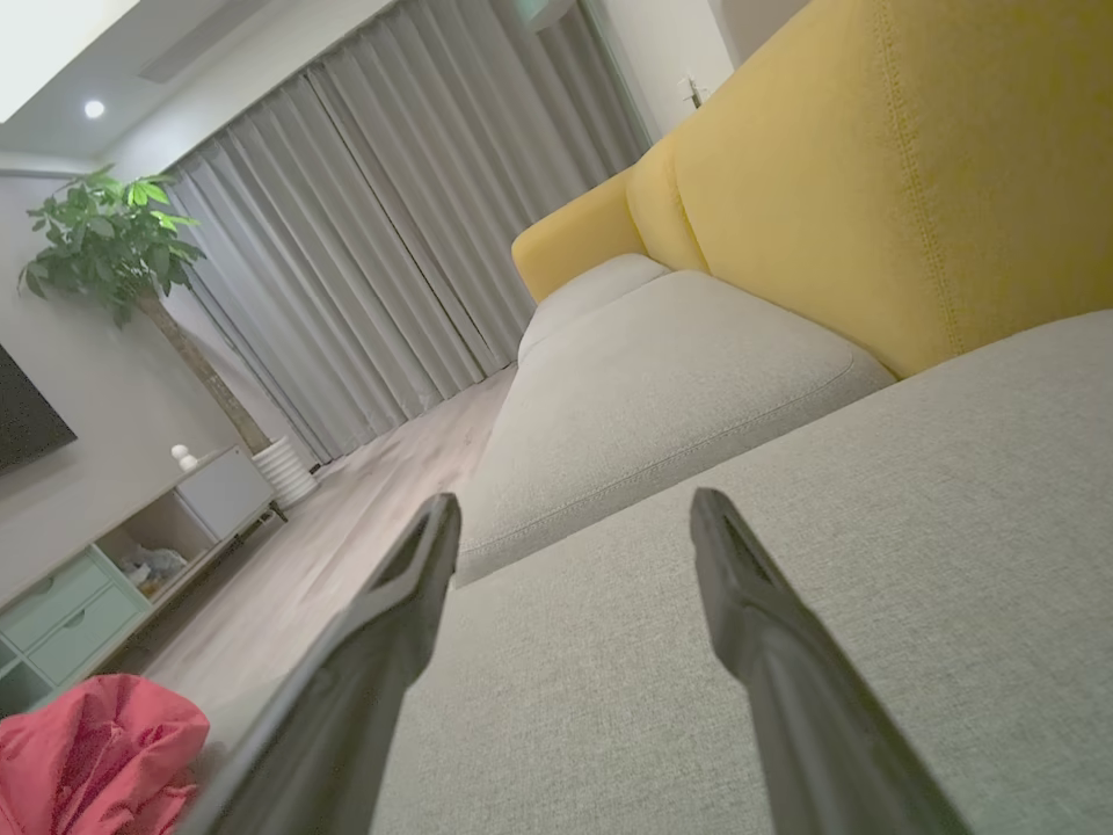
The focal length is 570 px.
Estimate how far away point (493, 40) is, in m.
3.12
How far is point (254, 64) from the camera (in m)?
3.13
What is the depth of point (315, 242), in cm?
351.5
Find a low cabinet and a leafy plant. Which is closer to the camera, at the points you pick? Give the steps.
Low cabinet: at (115, 570), depth ~ 209.0 cm
Leafy plant: at (115, 231), depth ~ 272.4 cm
Compare the depths: 209.0 < 272.4
Closer: low cabinet
